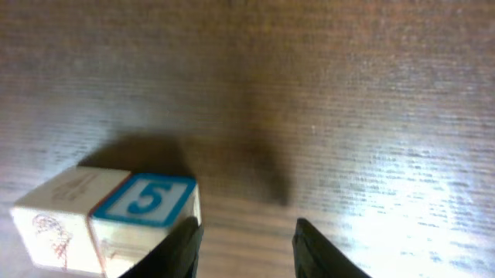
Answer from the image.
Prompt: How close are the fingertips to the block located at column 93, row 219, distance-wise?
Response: 2.1 in

